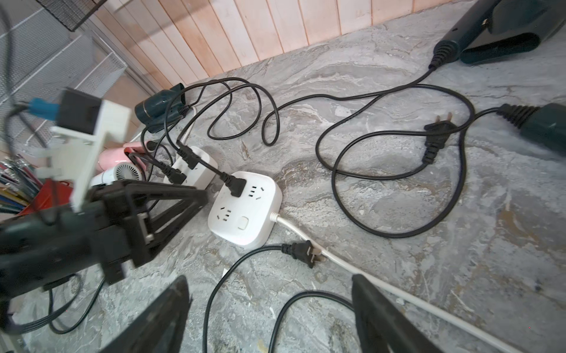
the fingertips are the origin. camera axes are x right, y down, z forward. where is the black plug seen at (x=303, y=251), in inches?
1.4, 1.2, 5.0
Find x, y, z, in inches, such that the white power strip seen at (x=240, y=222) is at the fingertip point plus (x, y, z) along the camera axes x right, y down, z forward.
-1.7, 0.5, 7.0
